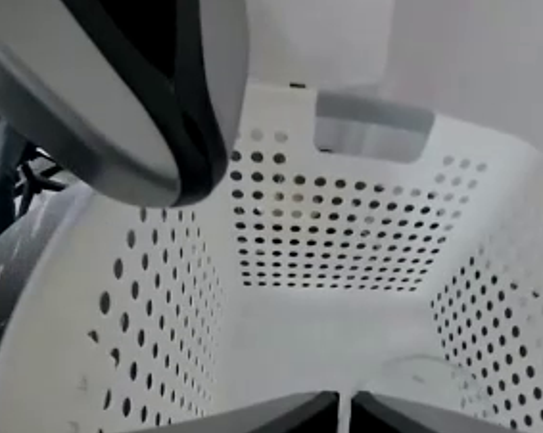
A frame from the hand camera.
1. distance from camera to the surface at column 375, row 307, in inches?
Approx. 11.3 in
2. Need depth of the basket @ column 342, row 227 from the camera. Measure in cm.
Approx. 24.2 cm
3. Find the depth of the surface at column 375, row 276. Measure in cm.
Approx. 27.7 cm
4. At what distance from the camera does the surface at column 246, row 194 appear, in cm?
Approx. 23.0 cm
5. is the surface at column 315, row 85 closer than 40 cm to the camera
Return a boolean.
True
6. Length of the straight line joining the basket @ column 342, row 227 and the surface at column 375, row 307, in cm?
Approx. 11.2 cm
